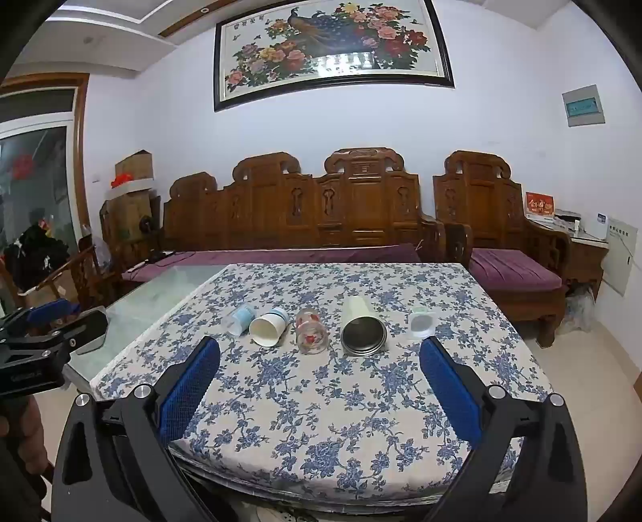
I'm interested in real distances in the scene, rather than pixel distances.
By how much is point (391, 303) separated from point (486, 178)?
133.0cm

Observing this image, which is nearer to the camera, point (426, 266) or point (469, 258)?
point (426, 266)

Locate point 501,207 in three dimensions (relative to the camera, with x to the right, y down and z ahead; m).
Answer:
(1.223, -0.423, 1.295)

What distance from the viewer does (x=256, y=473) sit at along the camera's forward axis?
252mm

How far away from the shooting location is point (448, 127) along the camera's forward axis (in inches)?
50.56

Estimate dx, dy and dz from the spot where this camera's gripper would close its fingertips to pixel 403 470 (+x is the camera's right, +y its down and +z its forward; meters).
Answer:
(0.108, 0.222, 0.100)

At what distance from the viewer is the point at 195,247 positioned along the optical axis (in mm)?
1860

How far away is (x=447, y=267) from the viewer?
847 mm

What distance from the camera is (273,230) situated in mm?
1685

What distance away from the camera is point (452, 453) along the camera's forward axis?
23.4cm

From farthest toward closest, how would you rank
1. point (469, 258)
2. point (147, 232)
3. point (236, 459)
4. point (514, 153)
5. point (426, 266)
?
1. point (147, 232)
2. point (514, 153)
3. point (469, 258)
4. point (426, 266)
5. point (236, 459)

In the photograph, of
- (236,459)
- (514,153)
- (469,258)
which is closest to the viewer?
(236,459)

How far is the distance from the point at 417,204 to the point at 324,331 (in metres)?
1.265

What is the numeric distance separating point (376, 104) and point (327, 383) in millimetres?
1646

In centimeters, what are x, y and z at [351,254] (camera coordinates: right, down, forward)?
(18.3, -9.2, 141.7)

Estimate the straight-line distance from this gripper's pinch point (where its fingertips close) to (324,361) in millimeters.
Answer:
360

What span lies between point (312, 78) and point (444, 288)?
1.599 m

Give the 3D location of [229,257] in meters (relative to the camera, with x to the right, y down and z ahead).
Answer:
(-0.601, -0.090, 1.571)

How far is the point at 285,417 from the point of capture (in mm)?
337

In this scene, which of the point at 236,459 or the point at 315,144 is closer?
the point at 236,459

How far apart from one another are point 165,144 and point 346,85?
5.458 feet

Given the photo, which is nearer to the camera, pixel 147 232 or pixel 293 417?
pixel 293 417

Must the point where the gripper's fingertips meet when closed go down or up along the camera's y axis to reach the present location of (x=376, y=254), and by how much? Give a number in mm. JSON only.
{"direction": "up", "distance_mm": 127}

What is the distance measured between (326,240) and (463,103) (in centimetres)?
139.8

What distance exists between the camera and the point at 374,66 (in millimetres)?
1223

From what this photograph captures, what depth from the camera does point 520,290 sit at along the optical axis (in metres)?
0.851

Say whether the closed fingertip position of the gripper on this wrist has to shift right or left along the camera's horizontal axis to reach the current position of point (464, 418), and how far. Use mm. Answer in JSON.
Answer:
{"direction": "right", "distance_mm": 50}
